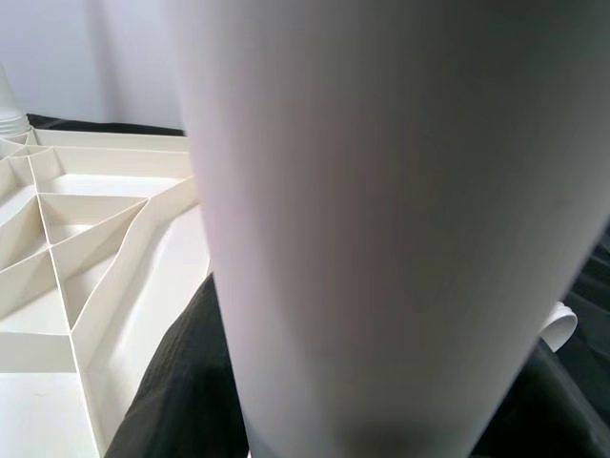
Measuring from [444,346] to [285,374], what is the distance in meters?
0.026

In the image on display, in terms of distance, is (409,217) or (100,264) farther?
(100,264)

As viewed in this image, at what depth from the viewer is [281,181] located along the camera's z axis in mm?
50

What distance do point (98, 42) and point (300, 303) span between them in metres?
0.528

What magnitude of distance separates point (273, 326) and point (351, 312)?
0.043 ft

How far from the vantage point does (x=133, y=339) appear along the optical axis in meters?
0.252

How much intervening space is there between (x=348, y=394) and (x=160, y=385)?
3.0cm

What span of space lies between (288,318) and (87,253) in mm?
311

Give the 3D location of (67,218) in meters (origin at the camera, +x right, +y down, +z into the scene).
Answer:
(-0.221, -0.004, 0.360)

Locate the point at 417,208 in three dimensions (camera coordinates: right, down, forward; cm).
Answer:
(1.4, -0.2, 4.8)

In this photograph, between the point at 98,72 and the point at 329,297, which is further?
the point at 98,72

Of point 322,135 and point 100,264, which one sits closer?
point 322,135

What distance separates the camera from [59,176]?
423 millimetres

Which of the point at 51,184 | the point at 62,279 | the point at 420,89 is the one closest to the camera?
the point at 420,89

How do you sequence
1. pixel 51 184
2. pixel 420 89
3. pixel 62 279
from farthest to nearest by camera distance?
1. pixel 51 184
2. pixel 62 279
3. pixel 420 89

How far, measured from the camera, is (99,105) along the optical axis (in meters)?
0.499

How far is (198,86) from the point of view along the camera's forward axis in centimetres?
5.2

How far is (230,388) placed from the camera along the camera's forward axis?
6.7 centimetres

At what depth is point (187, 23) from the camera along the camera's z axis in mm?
49

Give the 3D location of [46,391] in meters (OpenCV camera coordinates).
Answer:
(-0.141, 0.092, 0.211)

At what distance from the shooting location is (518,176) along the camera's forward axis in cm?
4.6

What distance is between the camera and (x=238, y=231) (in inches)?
2.25
